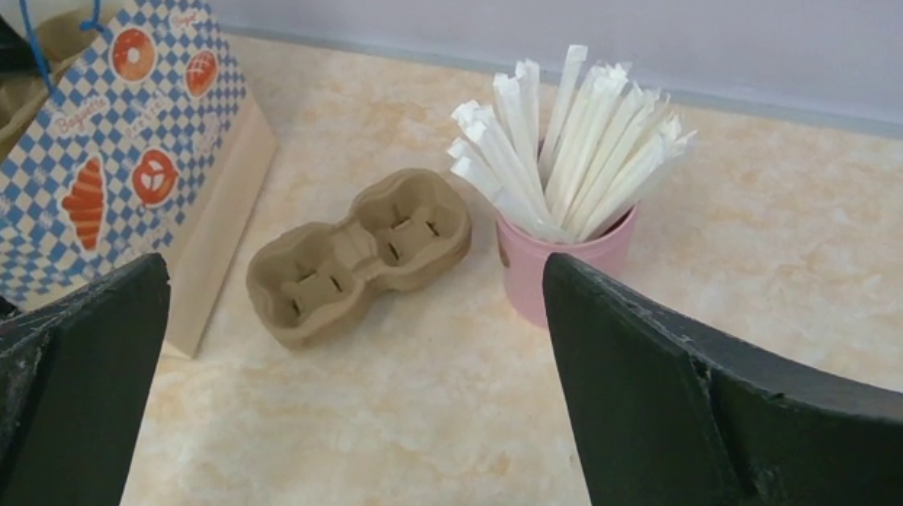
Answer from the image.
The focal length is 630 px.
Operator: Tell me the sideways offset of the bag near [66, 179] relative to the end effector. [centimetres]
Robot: 22.7 centimetres left, more or less.
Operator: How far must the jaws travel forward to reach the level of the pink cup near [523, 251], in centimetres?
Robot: 19.2 centimetres forward.
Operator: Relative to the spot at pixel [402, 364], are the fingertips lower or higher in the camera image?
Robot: In the camera image, the fingertips appear higher than the spot at pixel [402, 364].
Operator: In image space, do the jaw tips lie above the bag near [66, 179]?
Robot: No.
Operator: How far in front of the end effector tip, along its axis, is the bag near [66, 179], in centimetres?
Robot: Estimated 22.5 centimetres.
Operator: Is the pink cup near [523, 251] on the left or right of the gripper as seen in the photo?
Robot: Right, that's it.
